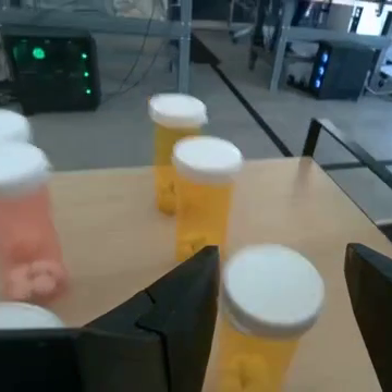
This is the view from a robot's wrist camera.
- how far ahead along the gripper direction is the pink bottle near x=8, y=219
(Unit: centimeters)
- Roughly 0.9 centimeters.
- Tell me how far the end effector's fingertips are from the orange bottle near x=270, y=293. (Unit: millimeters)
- 24 millimeters away.
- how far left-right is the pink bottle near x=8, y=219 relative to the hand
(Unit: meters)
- Just about 0.090 meters left.
